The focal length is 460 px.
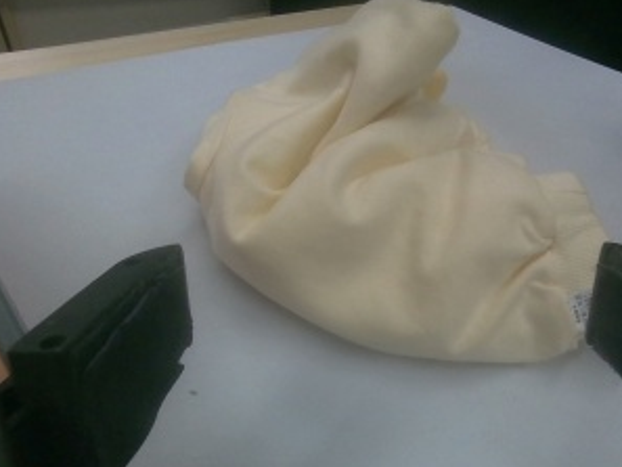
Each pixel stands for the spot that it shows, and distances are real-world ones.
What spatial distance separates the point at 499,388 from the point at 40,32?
1.516 m

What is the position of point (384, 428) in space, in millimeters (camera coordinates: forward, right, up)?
(179, 29, -78)

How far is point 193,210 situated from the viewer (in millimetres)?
264

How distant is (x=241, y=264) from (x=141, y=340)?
12.6 cm

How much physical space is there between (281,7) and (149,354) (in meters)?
1.612

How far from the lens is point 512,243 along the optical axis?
18.5 centimetres

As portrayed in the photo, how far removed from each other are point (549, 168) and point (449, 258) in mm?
214

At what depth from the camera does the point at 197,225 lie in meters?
0.256

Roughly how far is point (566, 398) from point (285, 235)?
0.477 feet

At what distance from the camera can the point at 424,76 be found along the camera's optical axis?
0.221 meters

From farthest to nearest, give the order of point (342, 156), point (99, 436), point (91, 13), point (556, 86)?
point (91, 13)
point (556, 86)
point (342, 156)
point (99, 436)

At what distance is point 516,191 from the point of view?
19.0 cm

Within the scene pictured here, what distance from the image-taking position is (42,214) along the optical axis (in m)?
0.250

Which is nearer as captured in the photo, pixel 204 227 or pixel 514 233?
pixel 514 233

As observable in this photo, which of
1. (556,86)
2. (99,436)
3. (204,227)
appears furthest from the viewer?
(556,86)

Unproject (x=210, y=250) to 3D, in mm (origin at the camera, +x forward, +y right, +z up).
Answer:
(242, -52, -9)

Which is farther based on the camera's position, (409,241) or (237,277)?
(237,277)

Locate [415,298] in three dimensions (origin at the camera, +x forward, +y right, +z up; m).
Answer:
(0.186, 0.044, -0.027)

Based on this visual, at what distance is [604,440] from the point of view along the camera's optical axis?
182 mm

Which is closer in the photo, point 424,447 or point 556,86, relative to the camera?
point 424,447

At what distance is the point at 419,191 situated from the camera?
195 mm

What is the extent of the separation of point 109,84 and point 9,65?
4.58 inches

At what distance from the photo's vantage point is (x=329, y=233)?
187mm
